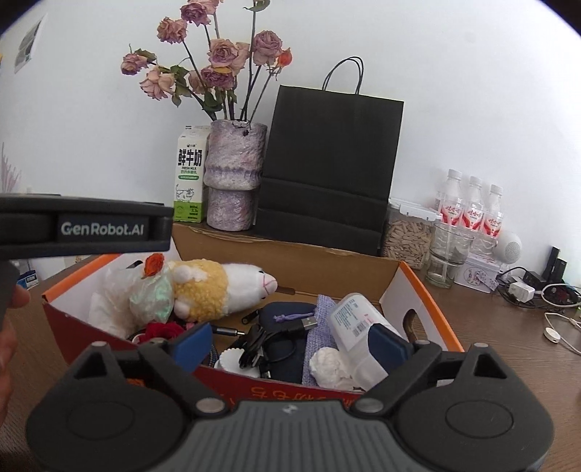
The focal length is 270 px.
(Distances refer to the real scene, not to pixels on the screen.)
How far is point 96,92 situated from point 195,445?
1.103 meters

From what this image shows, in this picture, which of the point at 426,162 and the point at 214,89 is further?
the point at 426,162

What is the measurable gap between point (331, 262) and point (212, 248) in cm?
15.8

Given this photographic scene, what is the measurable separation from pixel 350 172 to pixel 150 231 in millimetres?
446

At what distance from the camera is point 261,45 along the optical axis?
1.171ft

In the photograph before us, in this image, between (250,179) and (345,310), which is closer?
(345,310)

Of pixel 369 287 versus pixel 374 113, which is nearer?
pixel 369 287

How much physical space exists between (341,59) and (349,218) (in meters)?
0.385

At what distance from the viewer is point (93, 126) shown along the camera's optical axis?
677 mm

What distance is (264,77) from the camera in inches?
20.08

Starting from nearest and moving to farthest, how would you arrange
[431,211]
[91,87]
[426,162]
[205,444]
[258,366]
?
[205,444] → [258,366] → [431,211] → [426,162] → [91,87]

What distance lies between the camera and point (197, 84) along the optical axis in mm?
482

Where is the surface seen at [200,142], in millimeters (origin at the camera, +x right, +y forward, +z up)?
(-202, 540, 269)

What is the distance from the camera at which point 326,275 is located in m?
0.348

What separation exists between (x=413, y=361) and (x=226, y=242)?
0.304m

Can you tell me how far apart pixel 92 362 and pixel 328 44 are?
0.698 meters

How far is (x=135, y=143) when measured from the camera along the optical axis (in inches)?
26.25

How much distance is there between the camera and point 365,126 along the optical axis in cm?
44.5

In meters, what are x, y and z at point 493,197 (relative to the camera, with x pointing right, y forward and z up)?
(0.473, 0.490, 0.152)

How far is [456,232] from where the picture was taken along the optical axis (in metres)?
0.444

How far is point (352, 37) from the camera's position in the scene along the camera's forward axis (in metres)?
0.458

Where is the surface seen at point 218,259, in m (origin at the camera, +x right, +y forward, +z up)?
(-0.099, 0.358, 0.004)

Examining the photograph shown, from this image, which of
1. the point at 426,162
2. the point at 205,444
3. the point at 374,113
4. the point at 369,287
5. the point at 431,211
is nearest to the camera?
the point at 205,444
